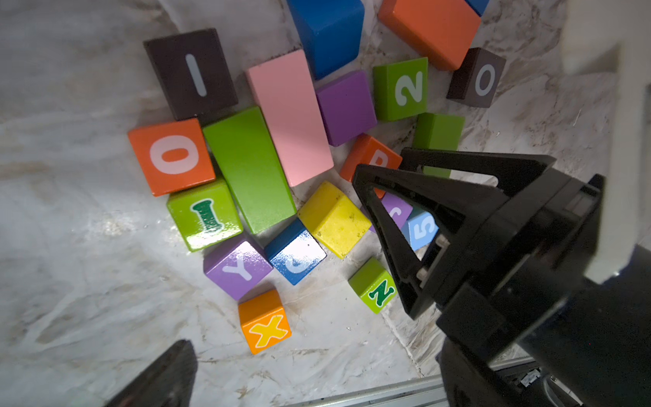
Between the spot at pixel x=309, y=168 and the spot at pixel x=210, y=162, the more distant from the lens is the spot at pixel x=309, y=168.
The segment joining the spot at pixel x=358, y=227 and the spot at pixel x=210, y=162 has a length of 0.088 m.
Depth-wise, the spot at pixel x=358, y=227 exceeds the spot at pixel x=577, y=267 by 0.079 m.
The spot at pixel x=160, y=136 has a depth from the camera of 0.113 m.
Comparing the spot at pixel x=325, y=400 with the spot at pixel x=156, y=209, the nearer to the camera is the spot at pixel x=156, y=209.
